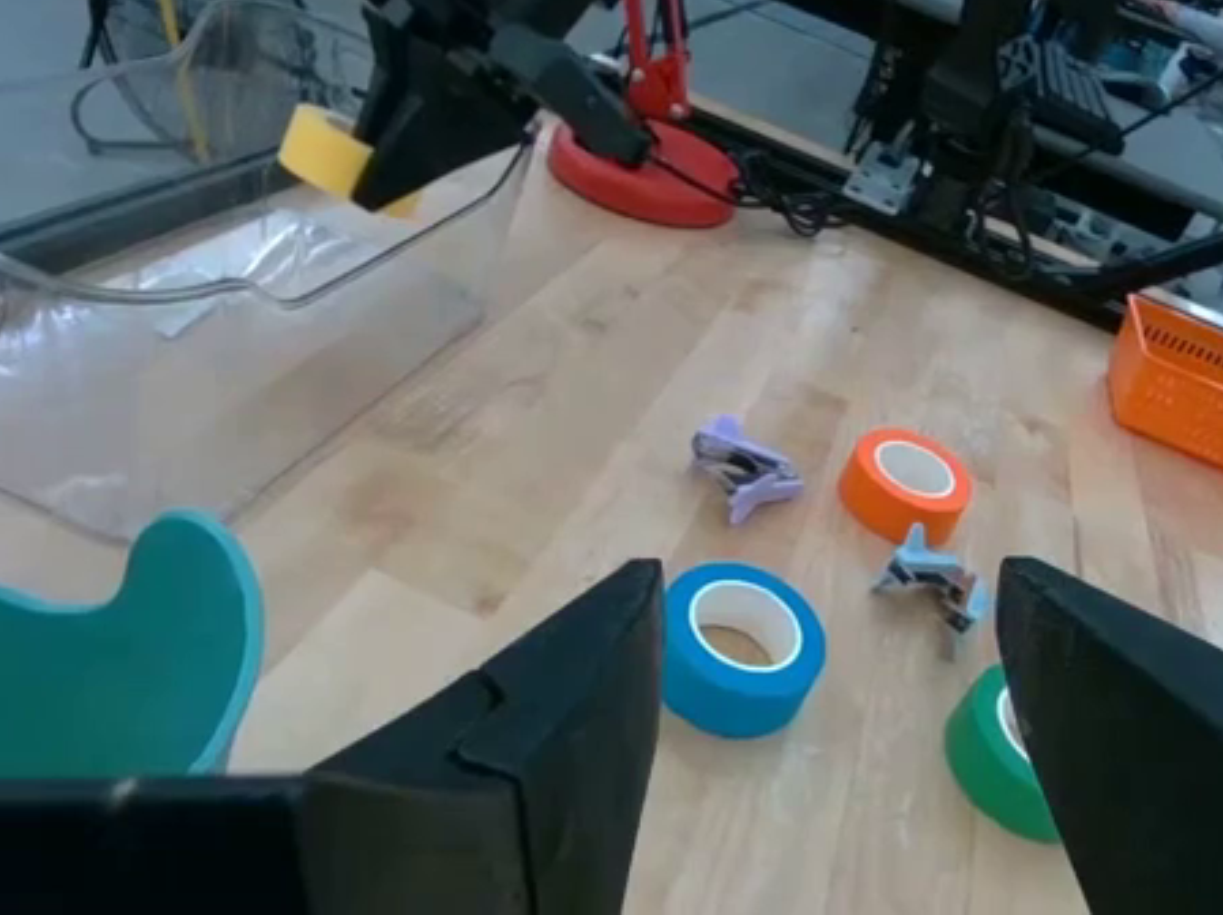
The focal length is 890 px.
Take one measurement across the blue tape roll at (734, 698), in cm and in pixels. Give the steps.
Physical size ~ 6.3 cm
Edge pixels: (741, 737), (746, 568)
Apparent size = sqrt((746 - 741)**2 + (737 - 568)**2) = 169 px
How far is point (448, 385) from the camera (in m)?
0.415
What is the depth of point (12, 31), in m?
2.416
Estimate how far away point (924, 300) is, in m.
0.669
